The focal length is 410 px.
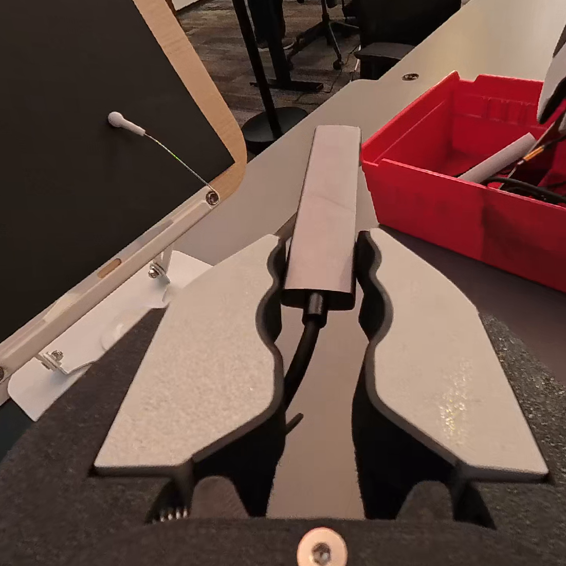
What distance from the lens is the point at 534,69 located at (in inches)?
28.23

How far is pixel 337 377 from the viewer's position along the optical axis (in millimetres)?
368

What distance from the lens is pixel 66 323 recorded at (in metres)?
0.292

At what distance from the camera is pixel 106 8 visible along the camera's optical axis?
1.026 feet

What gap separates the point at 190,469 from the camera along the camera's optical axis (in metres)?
0.066

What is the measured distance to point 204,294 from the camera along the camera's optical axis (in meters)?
0.101

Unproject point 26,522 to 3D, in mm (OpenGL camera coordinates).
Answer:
(-33, -32, -61)

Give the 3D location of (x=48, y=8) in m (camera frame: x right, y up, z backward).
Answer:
(-0.156, 0.188, -0.294)

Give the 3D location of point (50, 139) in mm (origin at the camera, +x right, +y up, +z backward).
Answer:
(-154, 99, -296)

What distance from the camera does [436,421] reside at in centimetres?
6.8

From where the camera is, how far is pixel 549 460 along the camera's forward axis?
0.061 metres

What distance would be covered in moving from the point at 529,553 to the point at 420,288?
60 millimetres

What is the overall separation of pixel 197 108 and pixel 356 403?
0.915ft

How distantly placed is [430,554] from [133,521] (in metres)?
0.039

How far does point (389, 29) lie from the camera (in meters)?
1.253
